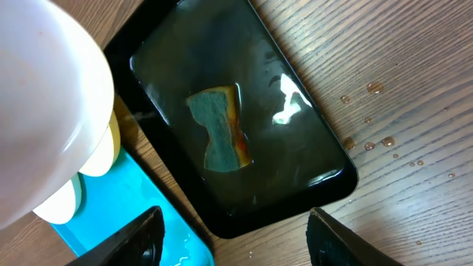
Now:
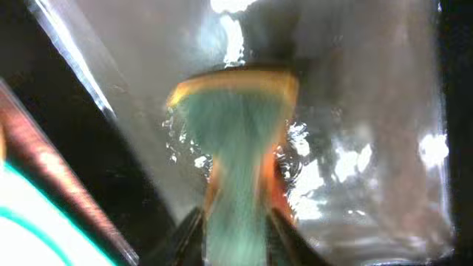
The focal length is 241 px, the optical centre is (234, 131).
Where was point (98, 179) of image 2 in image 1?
[160, 145]
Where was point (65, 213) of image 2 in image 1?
[150, 180]
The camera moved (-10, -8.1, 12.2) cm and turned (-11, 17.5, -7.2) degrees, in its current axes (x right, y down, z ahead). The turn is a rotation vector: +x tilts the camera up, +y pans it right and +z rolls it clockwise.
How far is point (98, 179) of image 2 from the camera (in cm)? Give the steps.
Match in image 1: (160, 145)
Lens distortion: small
Corrected for the turn = (160, 145) rotated by (11, -17.5, 7.2) degrees = (68, 80)
Shift in y = 80 - 179 = -99 px
Pixels from centre = 80 - 131 = -51 px
Depth = (focal length * move down - pixels from centre * move ahead) / shift = (241 * (-8.1) - (-51) * 12.2) / (-99) = (-1952.1 - (-622.2)) / (-99) = -1329.9 / (-99) = 13.4 cm
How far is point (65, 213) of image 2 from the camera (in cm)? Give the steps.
Match in image 1: (150, 180)
Lens distortion: small
Corrected for the turn = (150, 180) rotated by (11, -17.5, 7.2) degrees = (53, 120)
Shift in y = 120 - 213 = -93 px
Pixels from centre = 120 - 131 = -11 px
Depth = (focal length * move down - pixels from centre * move ahead) / shift = (241 * (-8.1) - (-11) * 12.2) / (-93) = (-1952.1 - (-134.2)) / (-93) = -1817.9 / (-93) = 19.5 cm
